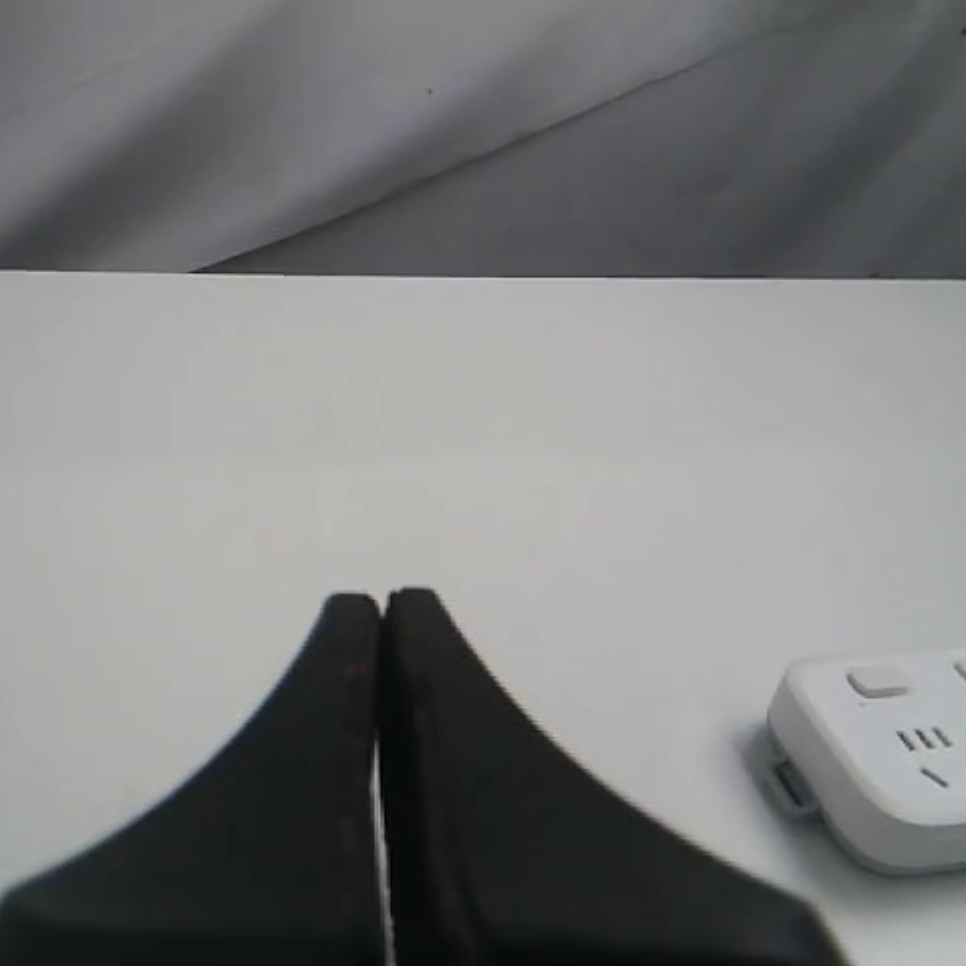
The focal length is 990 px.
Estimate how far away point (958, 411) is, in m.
0.569
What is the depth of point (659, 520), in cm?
46.4
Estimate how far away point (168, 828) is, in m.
0.069
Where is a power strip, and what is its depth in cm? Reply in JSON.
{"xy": [914, 755], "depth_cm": 31.1}
